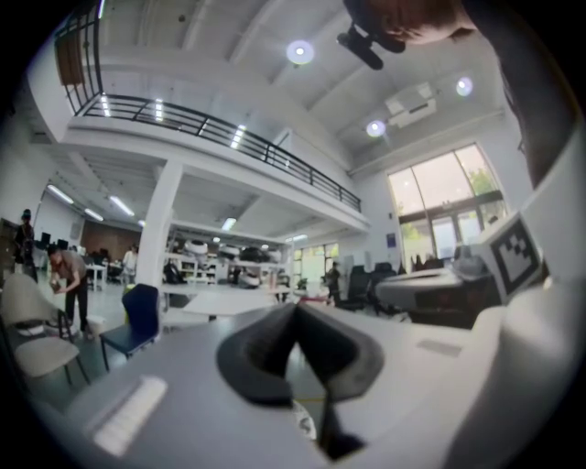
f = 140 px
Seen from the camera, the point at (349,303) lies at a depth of 2.15 m.
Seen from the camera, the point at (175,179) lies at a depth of 1.29 m.
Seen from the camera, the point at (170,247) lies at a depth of 1.57 m.
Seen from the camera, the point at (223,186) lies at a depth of 2.31 m.
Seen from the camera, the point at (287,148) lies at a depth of 3.11 m.
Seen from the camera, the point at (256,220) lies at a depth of 3.95 m.
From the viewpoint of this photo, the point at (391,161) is 3.83 m away.
